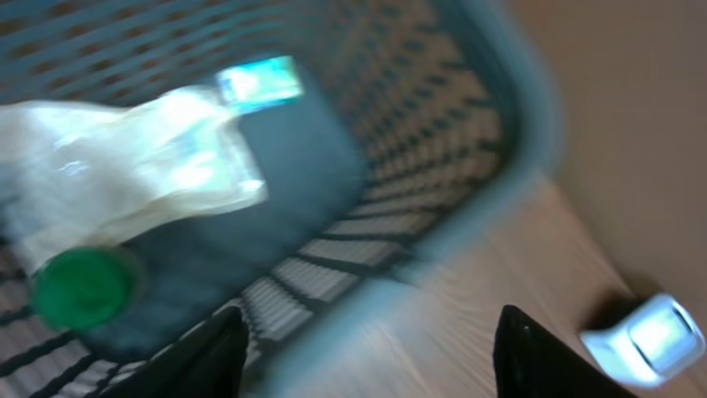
the green cap fingertip range (cm): 29.4
